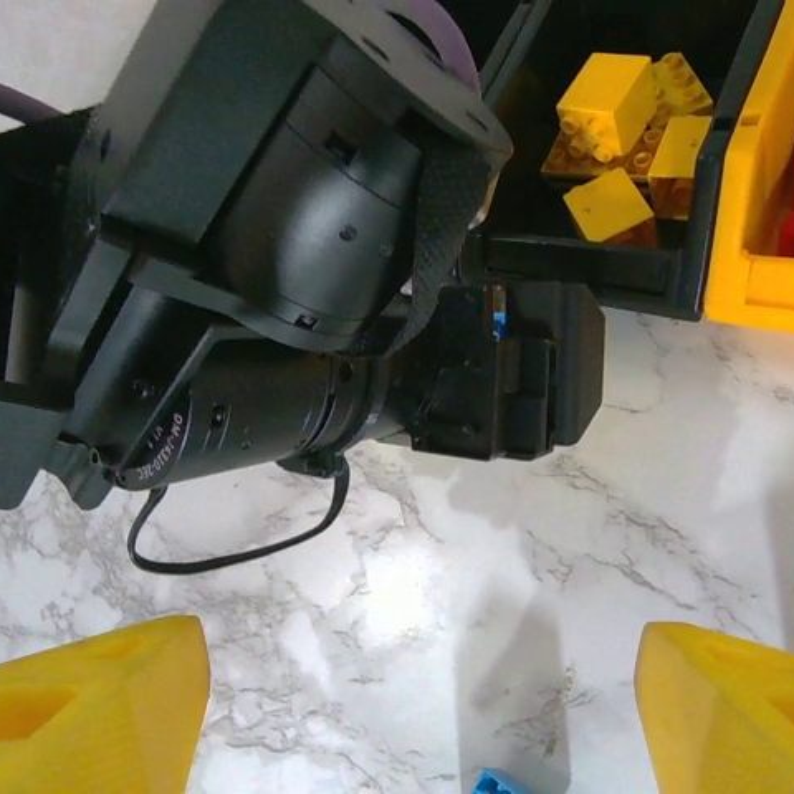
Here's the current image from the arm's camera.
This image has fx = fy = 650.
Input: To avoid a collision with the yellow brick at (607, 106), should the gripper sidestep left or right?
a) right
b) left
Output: b)
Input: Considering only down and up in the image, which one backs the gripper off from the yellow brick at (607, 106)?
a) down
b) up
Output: a)
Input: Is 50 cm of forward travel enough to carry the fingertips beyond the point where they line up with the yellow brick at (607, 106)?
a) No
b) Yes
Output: b)
